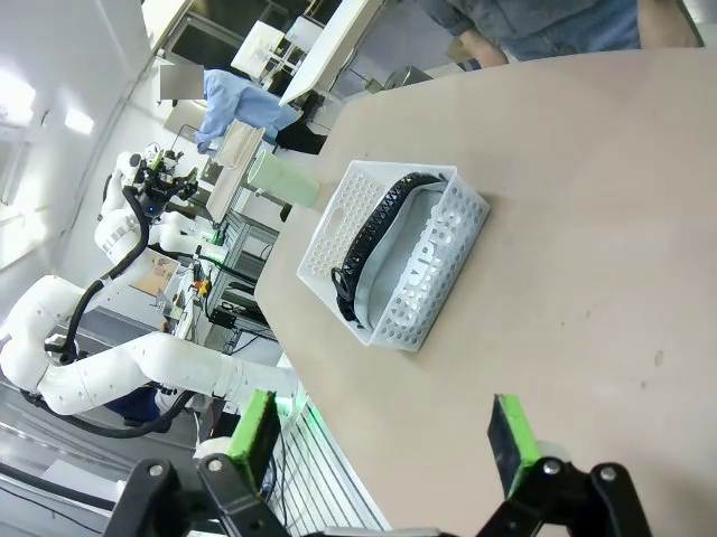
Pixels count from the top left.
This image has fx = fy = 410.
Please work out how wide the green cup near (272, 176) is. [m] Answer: 0.081 m.
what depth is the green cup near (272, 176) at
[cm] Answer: 88.8 cm.
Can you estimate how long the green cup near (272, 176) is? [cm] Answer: 17.3 cm.
